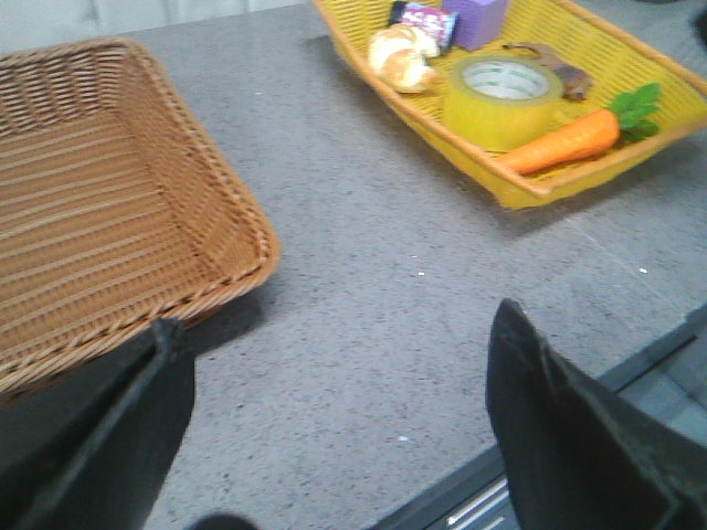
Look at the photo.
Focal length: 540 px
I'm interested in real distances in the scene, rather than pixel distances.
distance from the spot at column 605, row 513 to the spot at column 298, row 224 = 39.2 centimeters
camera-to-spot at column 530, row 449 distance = 9.4 centimeters
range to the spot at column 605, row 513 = 7.3 centimeters
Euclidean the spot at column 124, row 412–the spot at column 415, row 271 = 35.4 centimeters
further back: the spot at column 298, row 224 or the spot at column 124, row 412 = The spot at column 298, row 224
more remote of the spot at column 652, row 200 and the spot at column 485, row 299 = The spot at column 652, row 200
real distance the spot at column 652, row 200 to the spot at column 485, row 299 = 21.8 centimeters
